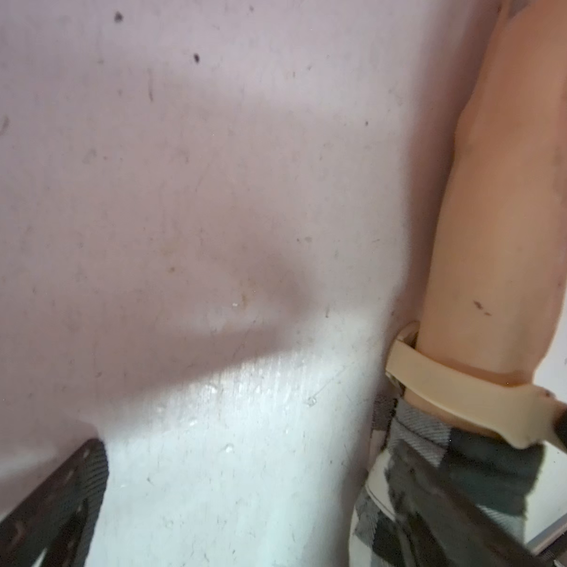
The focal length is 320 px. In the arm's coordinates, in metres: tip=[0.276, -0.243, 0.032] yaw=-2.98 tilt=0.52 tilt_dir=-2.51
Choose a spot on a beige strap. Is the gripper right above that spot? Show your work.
Beige strap: at (522, 410)
Going straight down, the gripper lands at: (215, 419)
Error right in the picture ≈ 0.096 m
Error up in the picture ≈ 0.001 m
Picture right, in the arm's axes = (cos(yaw), sin(yaw)) = (cos(-2.98), sin(-2.98)) = (-0.987, -0.161)
Picture up, in the arm's axes = (-sin(yaw), cos(yaw)) = (0.161, -0.987)
Move = error right × picture right + error up × picture up = 0.096 × (-0.987, -0.161) + 0.001 × (0.161, -0.987) = (-0.095, -0.016) m
Goal = tip + move = (0.276, -0.243) + (-0.095, -0.016) = (0.181, -0.259) m
Distance to move = √((-0.095)² + (-0.016)²) = 0.096 m
Lined up (within 0.02 m)? 0.096 ≥ 0.02, so no
